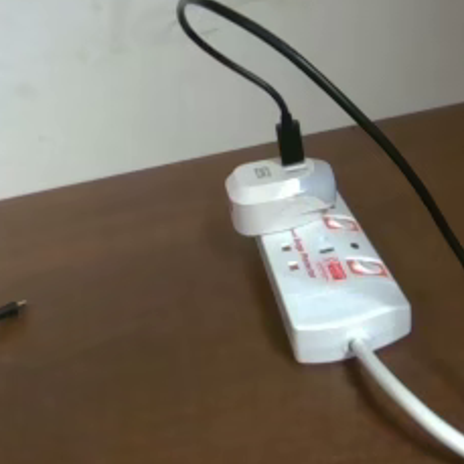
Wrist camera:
Which of the white adapter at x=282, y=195 or the white elongated power strip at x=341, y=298 sits with a smaller gap to the image's upper border?
the white adapter

Suppose the white elongated power strip moved straight down the image without any sideways drift. Would it end up in the left half of the frame?
no

If you index the photo as a matrix with rows counted from the top, does the white adapter sit in a later row than the white elongated power strip?
no

When the white elongated power strip is dragged toward the photo's centre, which side of it trails, left or right?
right

